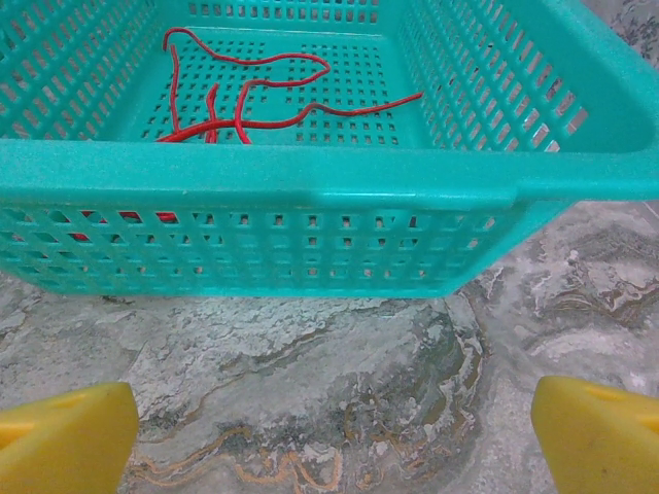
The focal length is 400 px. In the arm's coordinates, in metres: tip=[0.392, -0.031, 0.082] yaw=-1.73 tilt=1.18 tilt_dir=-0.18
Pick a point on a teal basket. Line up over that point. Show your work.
Teal basket: at (399, 201)
Where the gripper would land: (326, 472)
Gap right in the image ≈ 0.012 m
Gap up in the image ≈ 0.026 m
Image right, in the arm's axes = (cos(yaw), sin(yaw)) = (cos(-1.73), sin(-1.73)) = (-0.159, -0.987)
Image up, in the arm's axes = (-sin(yaw), cos(yaw)) = (0.987, -0.159)
Move = gap right × image right + gap up × image up = 0.012 × (-0.159, -0.987) + 0.026 × (0.987, -0.159) = (0.024, -0.016) m
New position = tip + move = (0.392, -0.031) + (0.024, -0.016) = (0.416, -0.047) m
Length of the move = √(0.024² + (-0.016)²) = 0.029 m
Lined up before the move (within 0.02 m)? 0.029 ≥ 0.02, so no
